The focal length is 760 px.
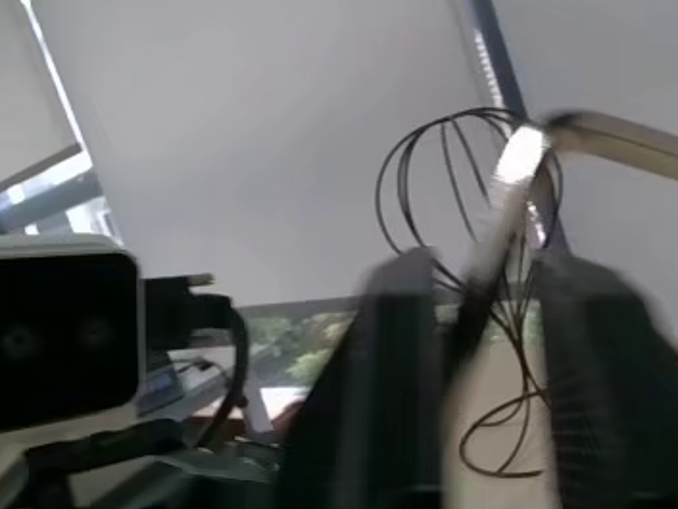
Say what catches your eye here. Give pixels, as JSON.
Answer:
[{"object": "key", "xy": [508, 191]}]

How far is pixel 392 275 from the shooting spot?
88 millimetres

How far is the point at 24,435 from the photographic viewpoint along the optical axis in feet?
0.579

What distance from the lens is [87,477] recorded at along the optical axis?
17.1 cm

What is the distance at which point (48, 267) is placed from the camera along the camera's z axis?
0.583 ft

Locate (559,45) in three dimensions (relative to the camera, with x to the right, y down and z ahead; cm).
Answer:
(24.7, -23.3, 82.8)

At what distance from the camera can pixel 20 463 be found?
0.574 feet

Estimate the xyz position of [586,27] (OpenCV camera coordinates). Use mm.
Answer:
(267, -244, 796)

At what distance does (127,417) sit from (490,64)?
832 mm

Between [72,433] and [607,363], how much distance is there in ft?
0.471

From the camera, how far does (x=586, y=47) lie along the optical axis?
80.2cm

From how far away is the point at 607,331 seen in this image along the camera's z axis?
77mm

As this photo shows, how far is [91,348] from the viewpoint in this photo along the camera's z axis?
0.600 ft
